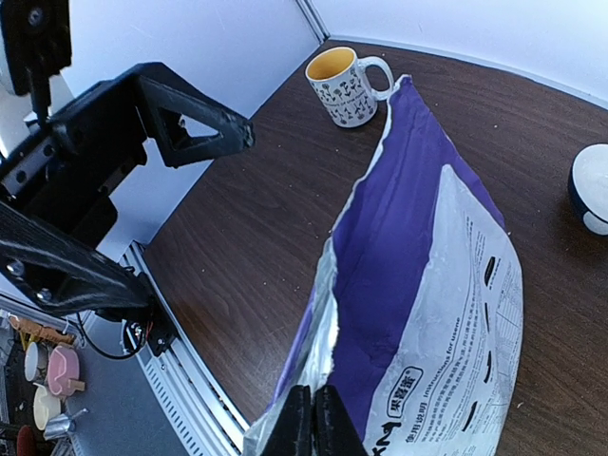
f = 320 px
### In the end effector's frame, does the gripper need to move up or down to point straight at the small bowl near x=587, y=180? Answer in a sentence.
In the gripper's frame, the vertical direction toward the small bowl near x=587, y=180 is up.

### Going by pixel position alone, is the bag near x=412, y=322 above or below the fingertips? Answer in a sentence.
The bag near x=412, y=322 appears above the fingertips in the photo.

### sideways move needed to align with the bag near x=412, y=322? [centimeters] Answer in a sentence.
Centering the tool tip on the bag near x=412, y=322 calls for a sideways translation of 4.0 centimeters to the right.

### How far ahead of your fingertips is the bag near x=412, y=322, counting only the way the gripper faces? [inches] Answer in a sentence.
Measured along the approach axis, the fingertips are short of the bag near x=412, y=322 by 1.3 inches.

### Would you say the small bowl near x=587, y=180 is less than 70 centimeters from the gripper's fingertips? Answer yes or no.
yes

